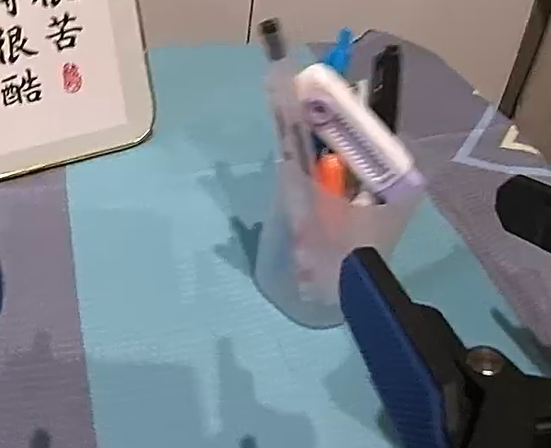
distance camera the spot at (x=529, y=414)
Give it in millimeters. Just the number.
72
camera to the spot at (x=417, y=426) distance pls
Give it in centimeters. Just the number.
8.3
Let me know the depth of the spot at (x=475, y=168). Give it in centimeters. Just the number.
41.0
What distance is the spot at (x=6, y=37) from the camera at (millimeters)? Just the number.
284
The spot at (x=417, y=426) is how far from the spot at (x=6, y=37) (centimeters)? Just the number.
31.9
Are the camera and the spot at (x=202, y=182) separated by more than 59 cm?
no
